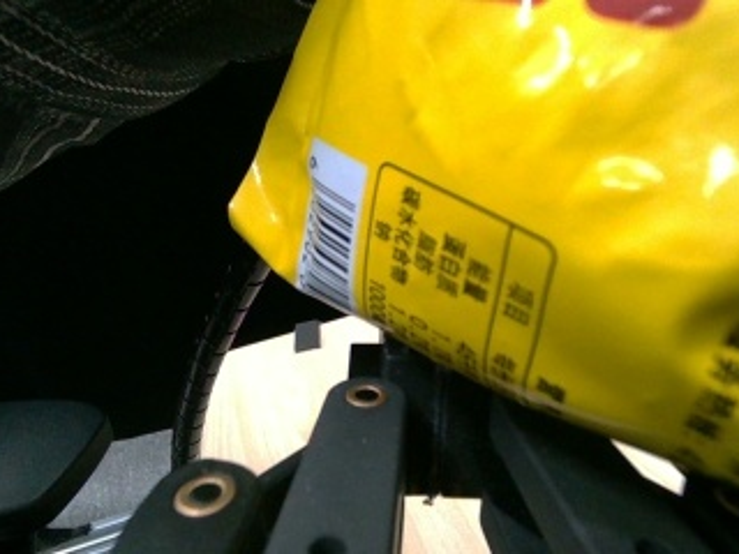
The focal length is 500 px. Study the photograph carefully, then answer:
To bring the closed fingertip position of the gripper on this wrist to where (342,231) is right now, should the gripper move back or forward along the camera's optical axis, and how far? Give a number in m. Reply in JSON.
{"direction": "back", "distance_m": 0.039}

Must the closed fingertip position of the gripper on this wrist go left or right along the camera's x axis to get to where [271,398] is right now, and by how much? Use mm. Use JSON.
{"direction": "left", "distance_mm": 78}

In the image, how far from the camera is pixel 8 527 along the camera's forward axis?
0.790 feet

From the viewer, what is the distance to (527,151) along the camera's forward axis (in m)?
0.055

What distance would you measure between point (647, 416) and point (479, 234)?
0.027 metres

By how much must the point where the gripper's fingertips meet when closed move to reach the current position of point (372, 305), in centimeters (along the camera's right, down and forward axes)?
(-0.9, -0.2, -3.7)

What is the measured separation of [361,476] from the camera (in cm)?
6.0

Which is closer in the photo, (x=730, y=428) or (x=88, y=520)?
(x=730, y=428)

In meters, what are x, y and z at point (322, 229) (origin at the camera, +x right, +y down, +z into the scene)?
(-0.007, -0.007, 0.076)

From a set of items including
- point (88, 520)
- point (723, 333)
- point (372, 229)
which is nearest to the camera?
point (723, 333)

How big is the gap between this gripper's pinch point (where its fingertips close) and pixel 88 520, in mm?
1328

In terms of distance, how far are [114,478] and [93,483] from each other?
0.050 meters

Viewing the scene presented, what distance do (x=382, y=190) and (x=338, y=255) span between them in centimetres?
1.3

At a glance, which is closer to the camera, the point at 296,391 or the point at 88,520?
the point at 296,391

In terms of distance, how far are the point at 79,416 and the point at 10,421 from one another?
3.8 centimetres

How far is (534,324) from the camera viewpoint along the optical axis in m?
0.060

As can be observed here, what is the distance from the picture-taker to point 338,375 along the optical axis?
1.196 ft

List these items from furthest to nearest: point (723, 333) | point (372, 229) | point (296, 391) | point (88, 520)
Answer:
point (88, 520)
point (296, 391)
point (372, 229)
point (723, 333)

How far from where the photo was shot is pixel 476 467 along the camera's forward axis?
0.080m

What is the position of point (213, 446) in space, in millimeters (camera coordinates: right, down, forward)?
(-99, 108, 318)

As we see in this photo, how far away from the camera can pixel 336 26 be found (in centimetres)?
6.9

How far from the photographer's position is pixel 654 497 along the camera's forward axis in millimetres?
58

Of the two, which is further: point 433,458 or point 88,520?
point 88,520

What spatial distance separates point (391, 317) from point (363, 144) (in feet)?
0.082

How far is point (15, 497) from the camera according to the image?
9.55 inches

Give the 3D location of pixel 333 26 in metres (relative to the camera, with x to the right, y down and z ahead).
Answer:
(-0.005, -0.035, 0.069)

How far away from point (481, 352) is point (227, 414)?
1.026 feet
